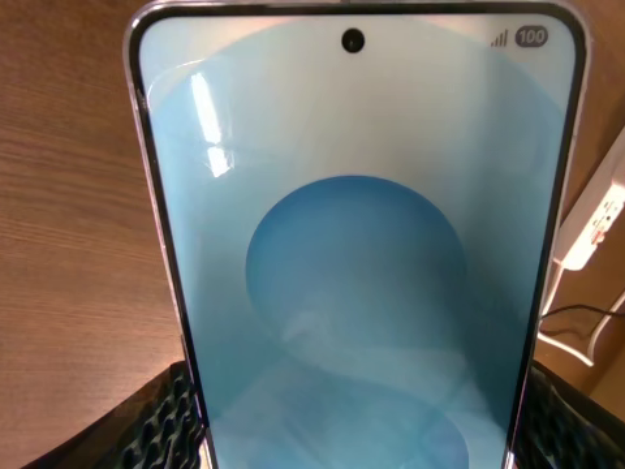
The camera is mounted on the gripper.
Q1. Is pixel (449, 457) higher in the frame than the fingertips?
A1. no

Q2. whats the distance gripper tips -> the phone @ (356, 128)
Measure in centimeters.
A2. approx 5.7 cm

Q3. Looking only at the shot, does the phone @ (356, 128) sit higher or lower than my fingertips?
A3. higher

